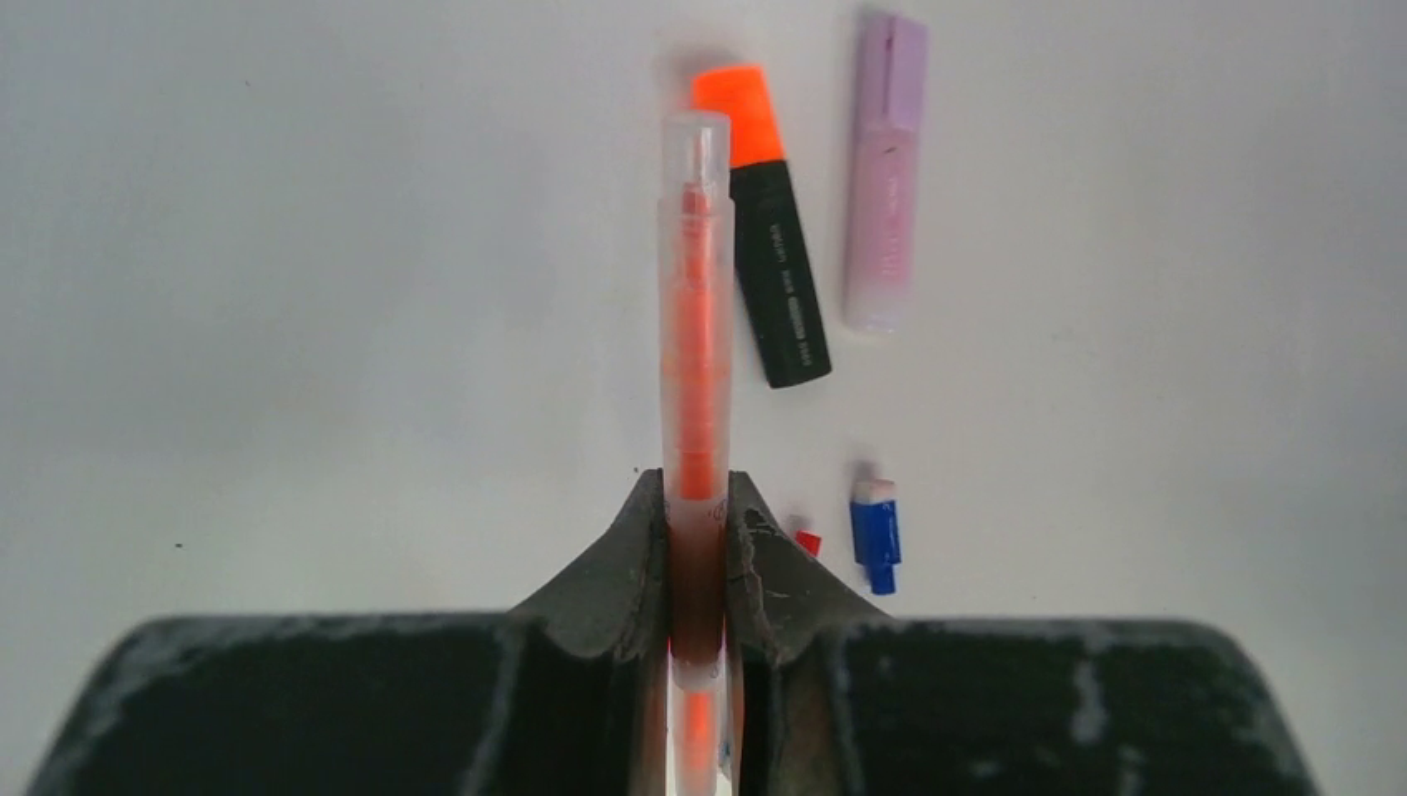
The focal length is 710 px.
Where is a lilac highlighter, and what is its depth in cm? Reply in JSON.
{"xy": [896, 37], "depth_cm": 25.8}
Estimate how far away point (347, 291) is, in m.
0.198
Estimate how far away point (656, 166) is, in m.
0.234
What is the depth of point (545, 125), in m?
0.221
